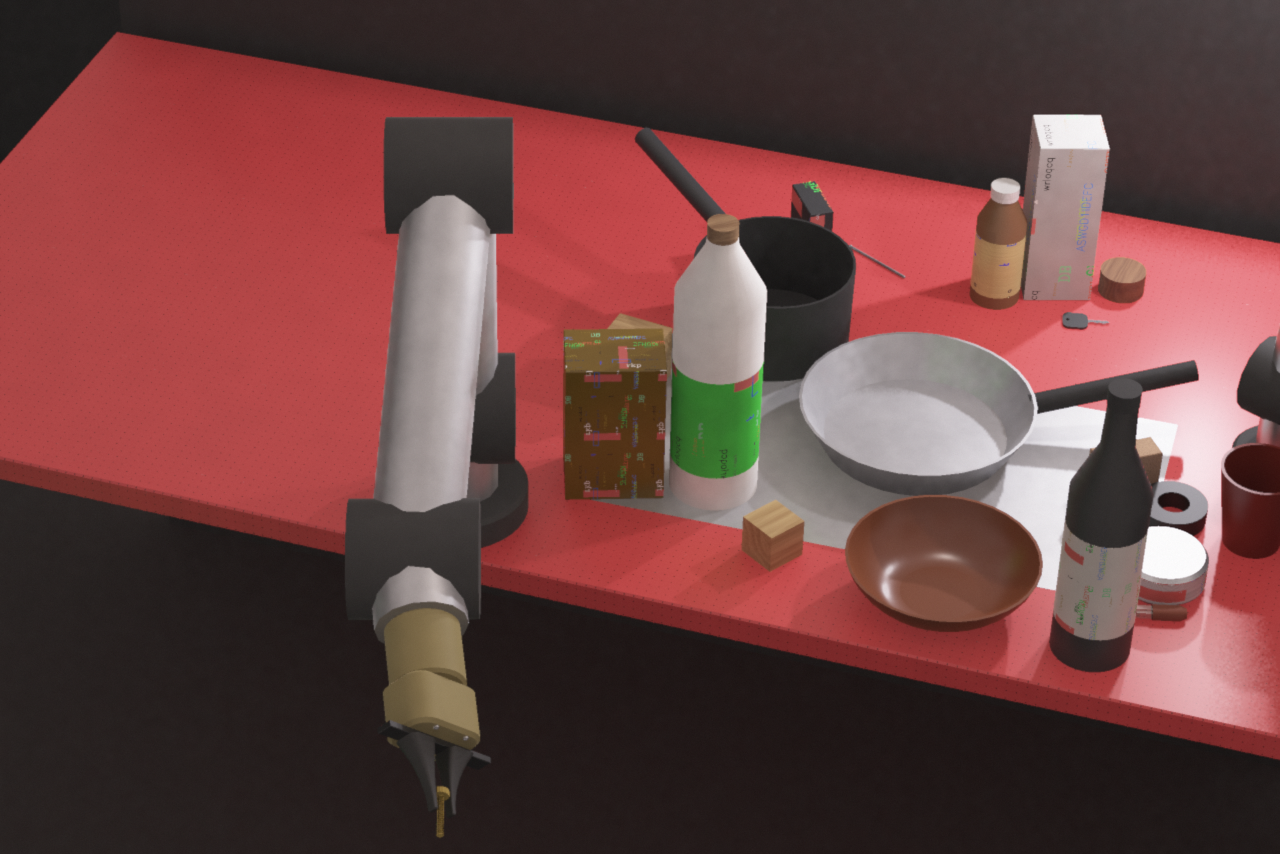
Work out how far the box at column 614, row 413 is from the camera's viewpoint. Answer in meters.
3.03
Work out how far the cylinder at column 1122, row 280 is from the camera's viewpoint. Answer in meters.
3.37
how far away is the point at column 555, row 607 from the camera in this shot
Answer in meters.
4.19
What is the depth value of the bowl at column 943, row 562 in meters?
3.02
